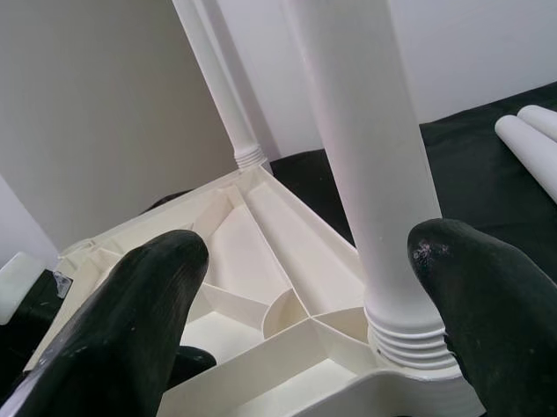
Prompt: How much distance separates the camera from the spot at (283, 120)?
Response: 638 mm

Prompt: Which one's further back, the spot at (153, 257) or the spot at (228, 176)?
Response: The spot at (228, 176)

Prompt: Depth estimate for the spot at (38, 291), please.
Response: 178 mm

Prompt: What is the distance between the spot at (153, 257) and the spot at (191, 290), measured point to point?
Response: 16 mm

